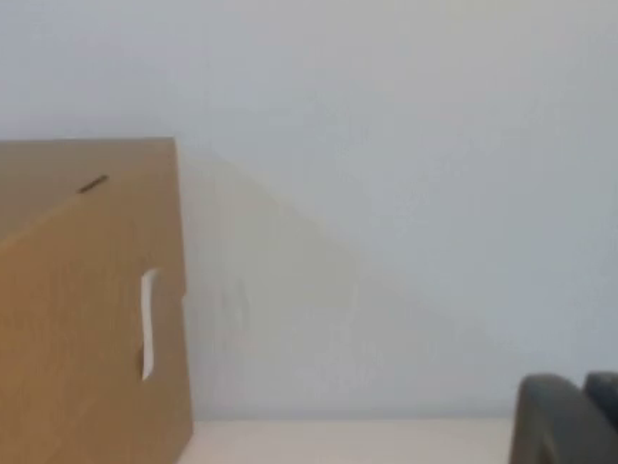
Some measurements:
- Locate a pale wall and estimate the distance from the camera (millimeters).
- (400, 91), 690 millimetres
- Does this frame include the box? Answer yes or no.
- yes
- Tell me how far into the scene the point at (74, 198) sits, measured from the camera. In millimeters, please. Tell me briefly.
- Somewhere near 520 millimetres.
